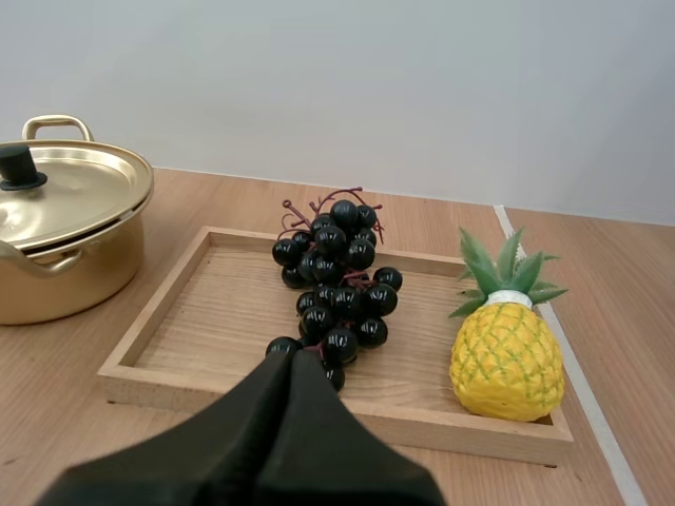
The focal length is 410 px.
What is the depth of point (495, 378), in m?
0.207
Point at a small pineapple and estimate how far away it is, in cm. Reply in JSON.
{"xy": [507, 358], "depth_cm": 20.8}
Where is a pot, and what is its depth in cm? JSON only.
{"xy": [74, 195], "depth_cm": 28.3}
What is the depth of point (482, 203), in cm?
48.1
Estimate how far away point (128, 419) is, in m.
0.231
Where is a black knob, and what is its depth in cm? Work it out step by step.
Position in the image: (19, 173)
Edges: (23, 146), (23, 189)
Size in the image = 189 - 146 = 43 px
Actual size ≈ 2.9 cm
Depth = focal length * actual size / size in the image = 410 * 2.9 / 43 = 27.7 cm
